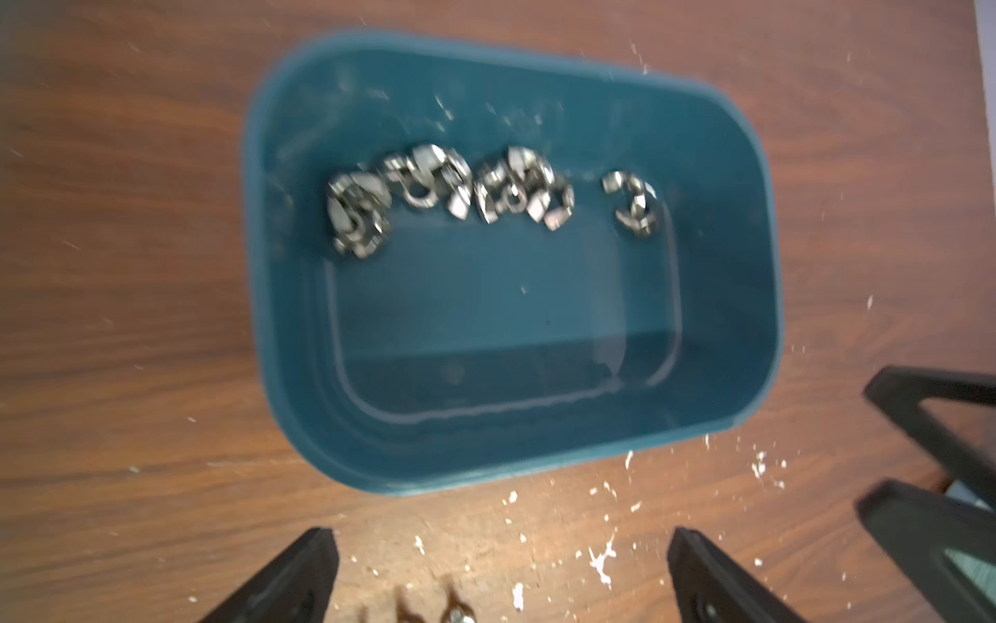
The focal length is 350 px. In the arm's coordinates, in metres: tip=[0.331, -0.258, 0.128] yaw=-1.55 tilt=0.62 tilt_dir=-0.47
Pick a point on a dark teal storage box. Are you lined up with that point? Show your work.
Dark teal storage box: pixel (496, 351)
Spot straight below the gripper: (466, 489)
Offset right in the picture ≈ 0.033 m
Offset up in the picture ≈ 0.050 m
Picture right, in the arm's axes = (cos(yaw), sin(yaw)) = (cos(-1.55), sin(-1.55)) = (0.021, -1.000)
Picture up, in the arm's axes = (-sin(yaw), cos(yaw)) = (1.000, 0.021)
Move = offset right * picture right + offset up * picture up = 0.033 * (0.021, -1.000) + 0.050 * (1.000, 0.021) = (0.051, -0.032) m
Goal = tip + move = (0.331, -0.258) + (0.051, -0.032) = (0.382, -0.290) m
Length of the move = sqrt(0.051^2 + (-0.032)^2) = 0.060 m
Lined up (within 0.02 m)? 0.060 >= 0.02, so no
